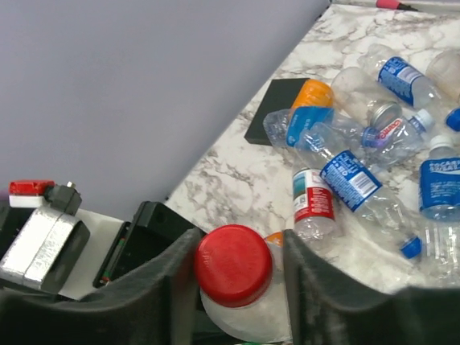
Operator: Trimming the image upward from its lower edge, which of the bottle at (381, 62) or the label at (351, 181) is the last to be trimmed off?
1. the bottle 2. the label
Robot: 1
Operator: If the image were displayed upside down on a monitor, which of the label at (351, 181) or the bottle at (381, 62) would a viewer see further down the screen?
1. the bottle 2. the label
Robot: 1
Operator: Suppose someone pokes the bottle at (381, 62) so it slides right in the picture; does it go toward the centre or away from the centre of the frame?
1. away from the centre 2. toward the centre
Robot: 1
